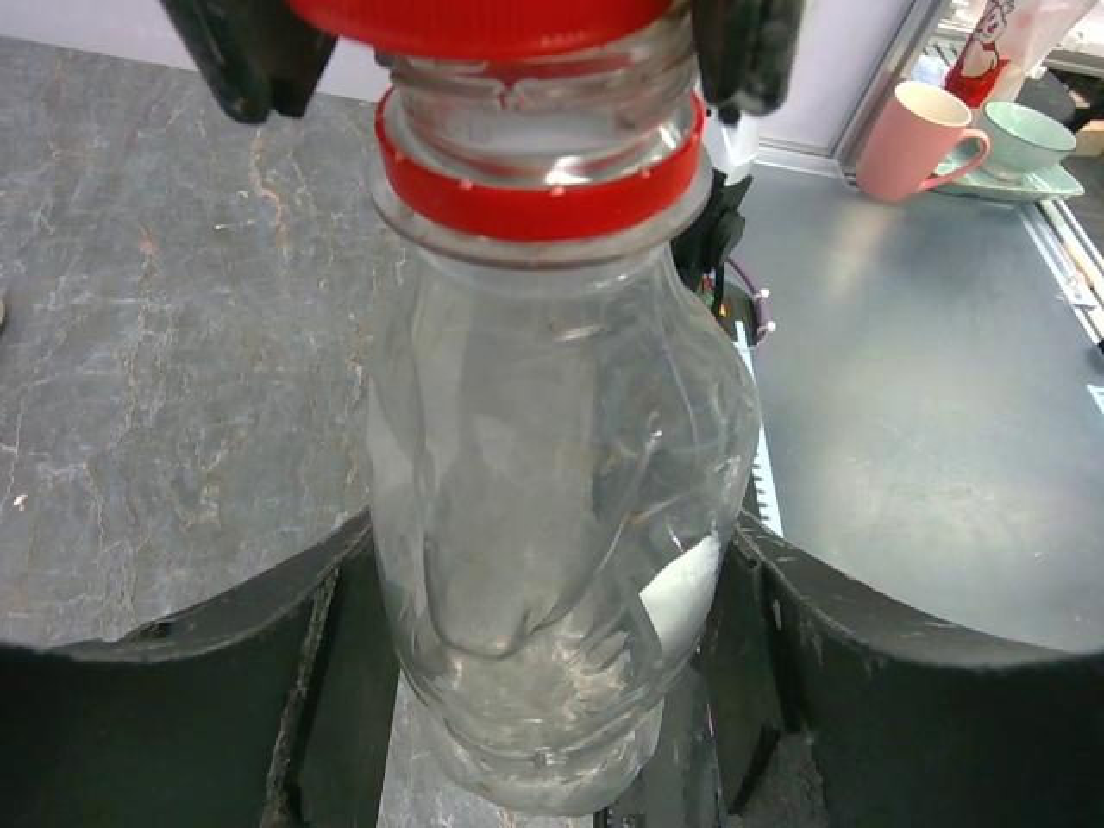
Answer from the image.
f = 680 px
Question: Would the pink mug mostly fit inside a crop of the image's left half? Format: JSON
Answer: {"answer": "no"}

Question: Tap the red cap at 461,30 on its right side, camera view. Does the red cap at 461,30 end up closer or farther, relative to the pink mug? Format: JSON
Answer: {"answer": "farther"}

